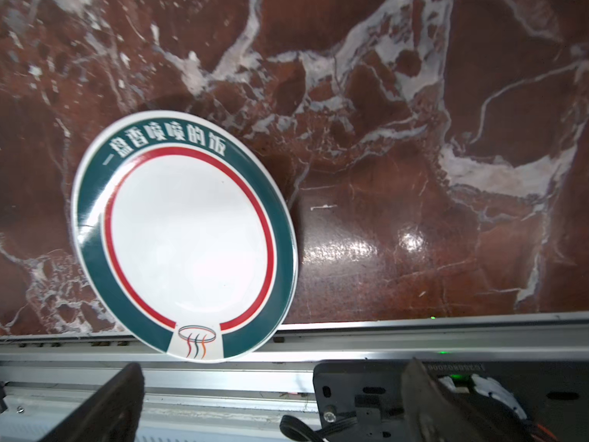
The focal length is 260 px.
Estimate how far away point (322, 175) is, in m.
0.171
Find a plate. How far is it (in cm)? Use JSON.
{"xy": [183, 234], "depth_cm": 20.8}
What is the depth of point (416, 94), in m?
0.146
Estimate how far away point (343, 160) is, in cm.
16.5
